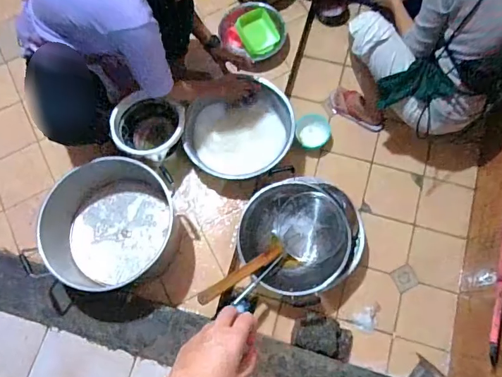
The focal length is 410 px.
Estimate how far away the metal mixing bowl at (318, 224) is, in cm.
138.0
